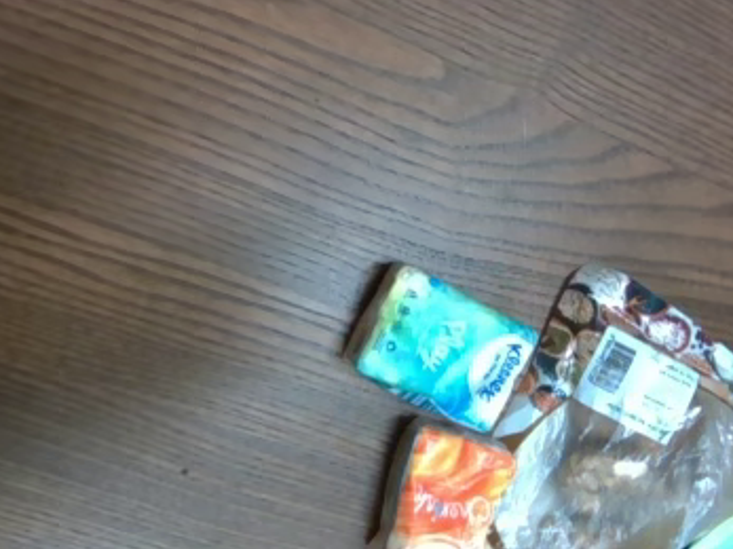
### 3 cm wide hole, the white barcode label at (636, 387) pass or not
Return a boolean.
False

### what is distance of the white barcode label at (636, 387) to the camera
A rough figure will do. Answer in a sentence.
Seen from the camera, the white barcode label at (636, 387) lies at a depth of 33 cm.

